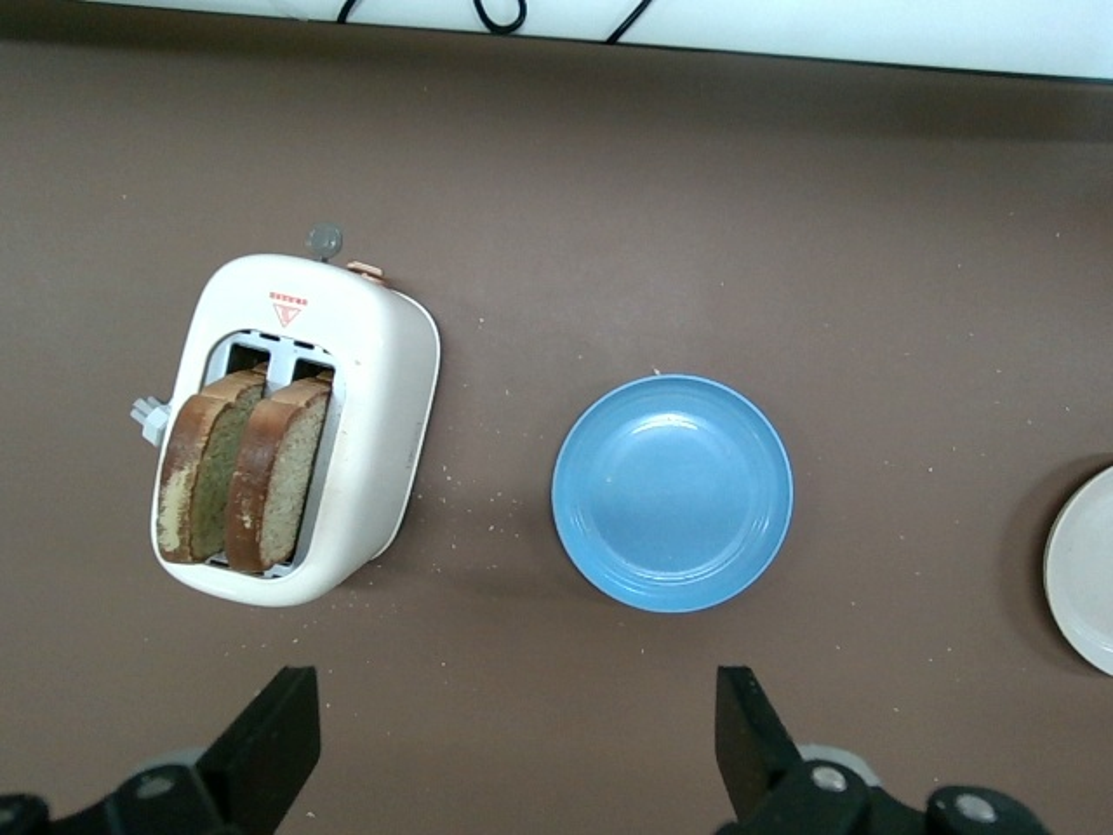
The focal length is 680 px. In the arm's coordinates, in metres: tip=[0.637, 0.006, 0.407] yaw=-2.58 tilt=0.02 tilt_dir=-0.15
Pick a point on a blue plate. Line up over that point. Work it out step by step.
Blue plate: at (673, 474)
Where the gripper would land: (558, 464)
Gap right in the picture: about 0.097 m
Gap up in the picture: about -0.011 m
Picture right, in the arm's axes = (cos(yaw), sin(yaw)) = (cos(-2.58), sin(-2.58)) = (-0.846, -0.533)
Picture up, in the arm's axes = (-sin(yaw), cos(yaw)) = (0.533, -0.846)
Move = gap right * picture right + gap up * picture up = 0.097 * (-0.846, -0.533) + (-0.011) * (0.533, -0.846) = (-0.088, -0.042) m
Target = tip + move = (0.637, 0.006) + (-0.088, -0.042) = (0.549, -0.036) m
Length of the move = sqrt((-0.088)^2 + (-0.042)^2) = 0.098 m
Lined up before moving (within 0.02 m)? 0.098 >= 0.02, so no
